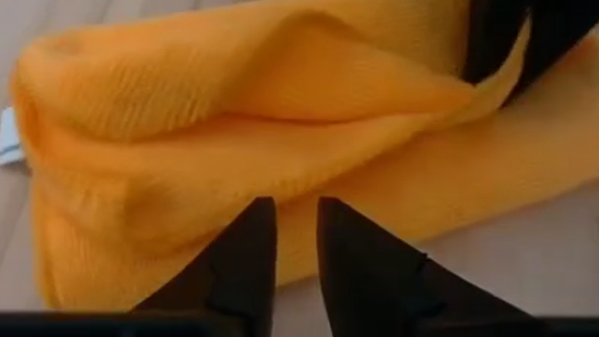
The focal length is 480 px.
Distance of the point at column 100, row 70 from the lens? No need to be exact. 5 in.
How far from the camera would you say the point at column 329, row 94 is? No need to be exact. 6 in.
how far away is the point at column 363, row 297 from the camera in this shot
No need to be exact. 3 in.
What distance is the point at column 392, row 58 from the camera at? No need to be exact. 6 in.
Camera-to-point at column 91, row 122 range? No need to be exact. 5 in.
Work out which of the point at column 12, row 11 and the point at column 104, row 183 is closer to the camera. The point at column 104, row 183.
